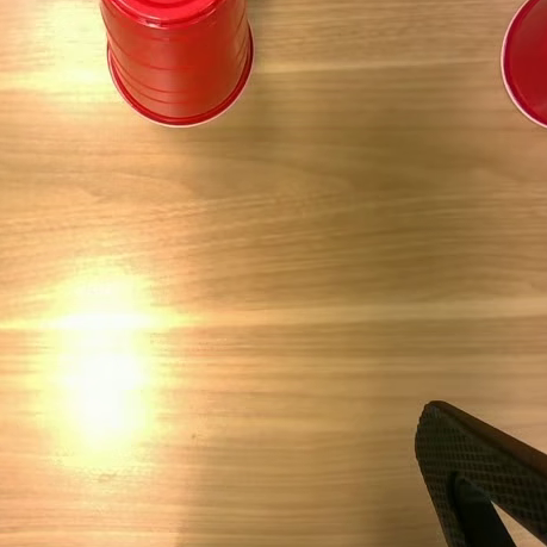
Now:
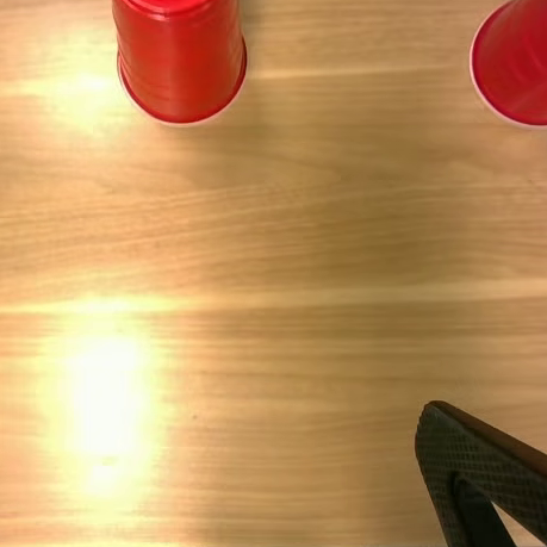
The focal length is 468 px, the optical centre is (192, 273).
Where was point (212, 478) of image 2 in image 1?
[211, 495]
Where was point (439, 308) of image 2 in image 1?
[450, 326]
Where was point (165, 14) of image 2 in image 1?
[161, 22]
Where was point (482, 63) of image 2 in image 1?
[513, 58]
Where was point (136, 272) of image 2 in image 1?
[131, 287]
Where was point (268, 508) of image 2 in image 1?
[268, 524]
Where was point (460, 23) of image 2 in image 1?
[494, 9]
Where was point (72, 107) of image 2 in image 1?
[57, 105]
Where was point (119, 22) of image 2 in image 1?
[109, 24]
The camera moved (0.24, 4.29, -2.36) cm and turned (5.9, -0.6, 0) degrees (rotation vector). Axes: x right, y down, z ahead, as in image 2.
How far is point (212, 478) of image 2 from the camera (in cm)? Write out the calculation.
In image 1: (211, 495)
Lens distortion: small
With the camera's turn undone = (211, 495) rotated by (-5.9, 0.6, 0) degrees = (217, 557)
Disparity in y = 557 - 478 = 79 px
Pixels from centre = 557 - 273 = 284 px
Depth = (focal length · move down - pixels from centre · move ahead) / disparity = (468 · 4.29 - 284 · (-2.36)) / 79 = (2007.72 - (-670.24)) / 79 = 2677.96 / 79 = 33.9 cm
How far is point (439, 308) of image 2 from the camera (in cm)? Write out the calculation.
In image 1: (450, 326)
Lens distortion: small
With the camera's turn undone = (450, 326) rotated by (-5.9, 0.6, 0) degrees = (461, 376)
Disparity in y = 376 - 308 = 68 px
Pixels from centre = 376 - 273 = 103 px
Depth = (focal length · move down - pixels from centre · move ahead) / disparity = (468 · 4.29 - 103 · (-2.36)) / 68 = (2007.72 - (-243.08)) / 68 = 2250.8 / 68 = 33.1 cm
